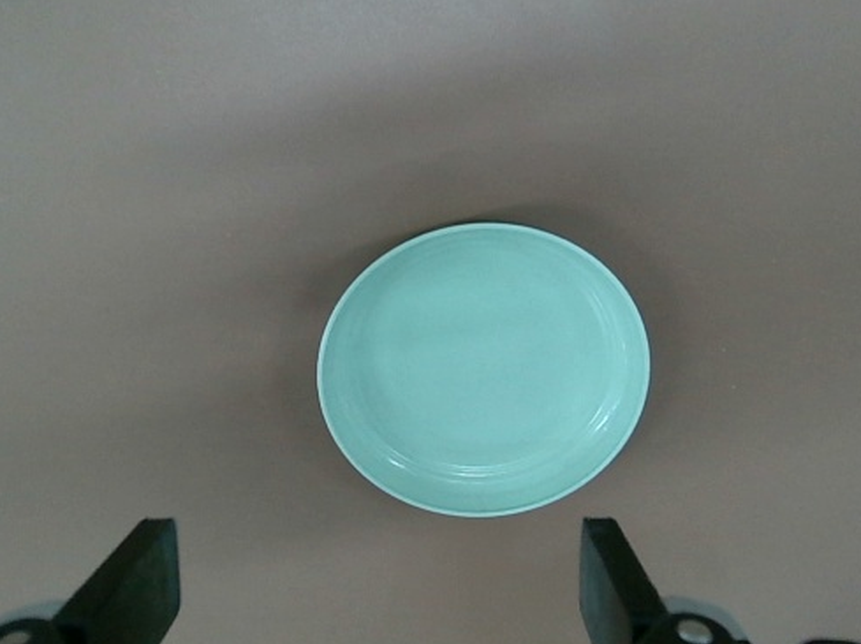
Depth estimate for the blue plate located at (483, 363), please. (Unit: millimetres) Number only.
425

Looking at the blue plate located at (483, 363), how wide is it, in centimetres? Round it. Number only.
20

